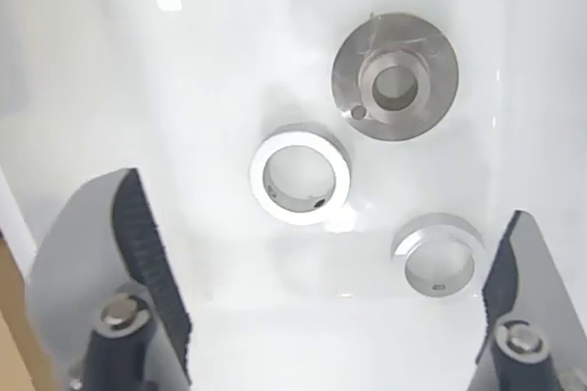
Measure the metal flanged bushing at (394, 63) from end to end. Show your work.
Physical span: about 5.6 cm
Endpoints: (394, 13), (394, 139)
Span in the image = 139 - 13 = 126 px
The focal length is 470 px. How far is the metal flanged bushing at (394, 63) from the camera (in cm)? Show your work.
Depth = focal length * physical span / span in the image = 470 * 5.6 / 126 = 20.9 cm
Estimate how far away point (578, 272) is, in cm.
25.3
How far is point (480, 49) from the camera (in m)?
0.209
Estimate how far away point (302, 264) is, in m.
0.271
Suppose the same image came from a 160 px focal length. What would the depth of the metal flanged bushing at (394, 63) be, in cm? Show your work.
Depth = focal length * physical span / span in the image = 160 * 5.6 / 126 = 7.1 cm
